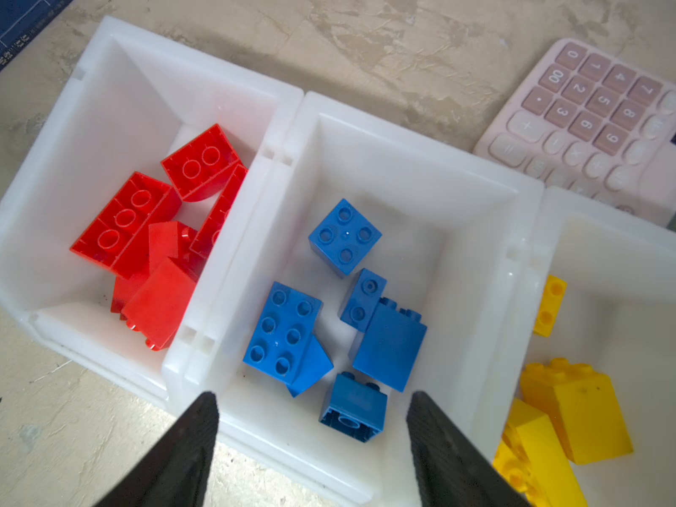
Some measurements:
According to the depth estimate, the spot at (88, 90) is 5.5 inches from the camera.
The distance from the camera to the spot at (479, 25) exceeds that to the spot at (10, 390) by 2.2 inches.
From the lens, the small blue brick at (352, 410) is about 6.4 inches away.
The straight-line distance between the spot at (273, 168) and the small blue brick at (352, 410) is 5.1 inches.
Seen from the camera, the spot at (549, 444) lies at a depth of 6.6 inches.
